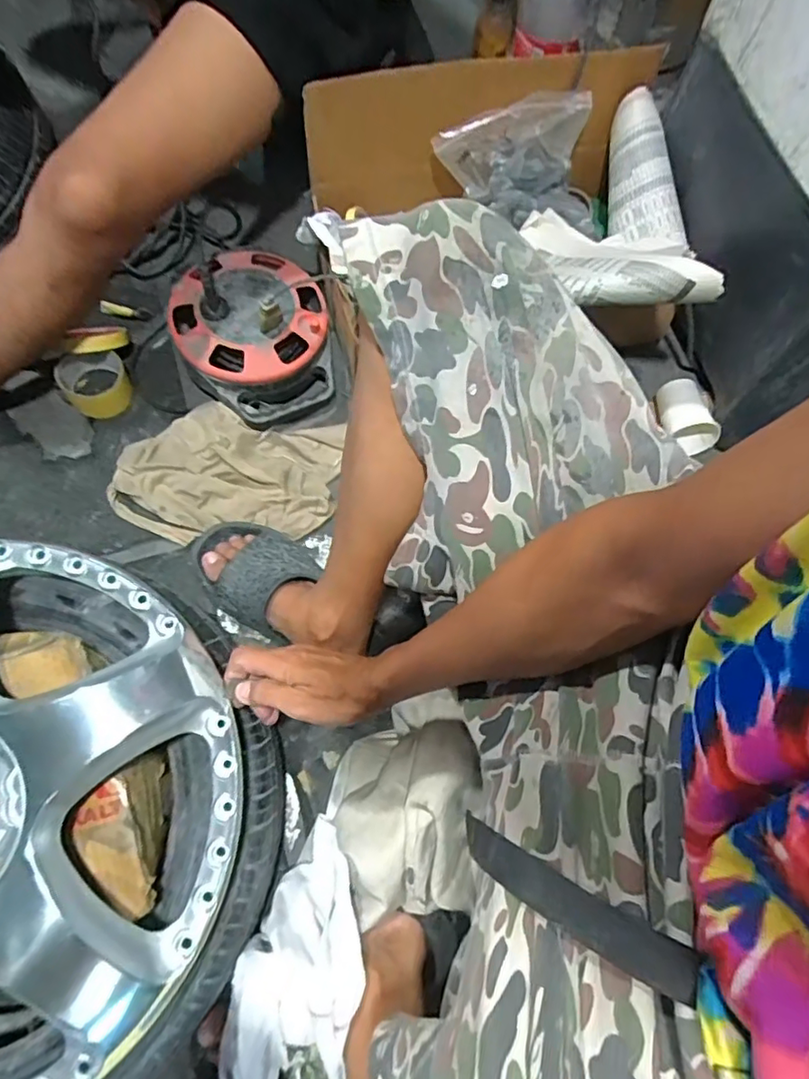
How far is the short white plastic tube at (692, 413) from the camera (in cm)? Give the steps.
Endpoints: (668, 381), (704, 453)
True span: about 11.2 cm
Apparent span = sqrt((704 - 668)^2 + (453 - 381)^2) = 80 px
Focal length: about 580 px
Distance = focal length * true span / apparent span = 580 * 11.2 / 80 = 81.2 cm
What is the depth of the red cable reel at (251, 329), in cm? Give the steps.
Endpoints: (253, 250), (253, 428)
True span: about 24.1 cm
Apparent span = 428 - 250 = 178 px
Distance = focal length * true span / apparent span = 580 * 24.1 / 178 = 78.5 cm
